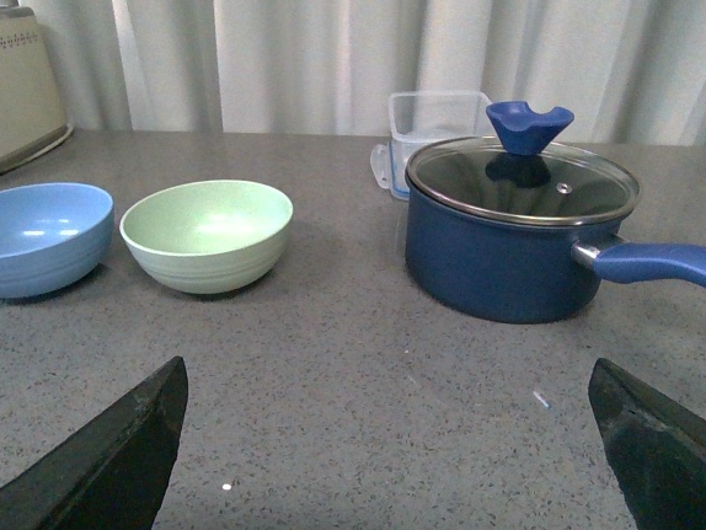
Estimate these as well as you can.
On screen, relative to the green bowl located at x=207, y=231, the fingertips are lower.
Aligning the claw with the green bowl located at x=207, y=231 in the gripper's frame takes 0.130 m to the left and 0.133 m down.
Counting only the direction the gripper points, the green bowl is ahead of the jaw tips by 0.326 m.
